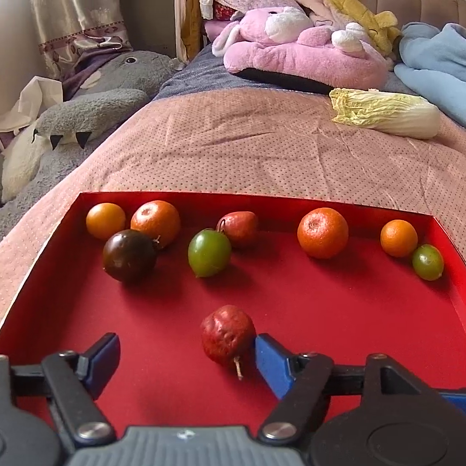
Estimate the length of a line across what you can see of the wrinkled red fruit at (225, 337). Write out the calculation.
True size ≈ 3.3 cm
Edge pixels: (217, 363), (237, 306)
Size in the image = √((237 - 217)² + (363 - 306)²) = 60 px
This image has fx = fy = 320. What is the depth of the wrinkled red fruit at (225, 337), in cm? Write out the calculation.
Depth = focal length · true size / size in the image = 320 · 3.3 / 60 = 17.6 cm
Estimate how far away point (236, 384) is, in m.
0.17
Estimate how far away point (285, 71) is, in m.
0.53
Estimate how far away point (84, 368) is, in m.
0.11
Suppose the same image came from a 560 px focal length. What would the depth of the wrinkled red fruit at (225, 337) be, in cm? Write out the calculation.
Depth = focal length · true size / size in the image = 560 · 3.3 / 60 = 30.8 cm
